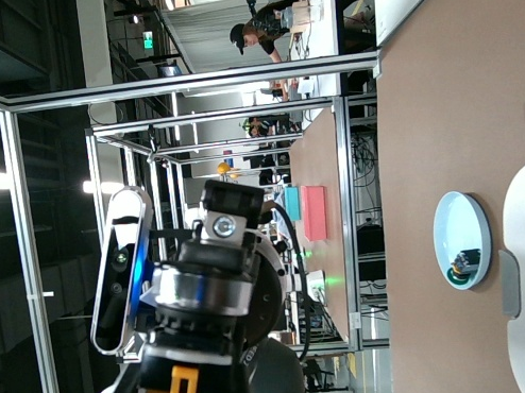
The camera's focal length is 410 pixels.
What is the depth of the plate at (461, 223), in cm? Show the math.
Physical span ≈ 17.1 cm
Edge pixels: (462, 193), (462, 289)
Span in pixels = 289 - 193 = 96 px
Distance from the camera = focal length * physical span / span in pixels = 410 * 17.1 / 96 = 73.0 cm
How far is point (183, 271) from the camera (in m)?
0.14
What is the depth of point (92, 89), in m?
1.27
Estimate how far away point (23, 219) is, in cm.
134.0
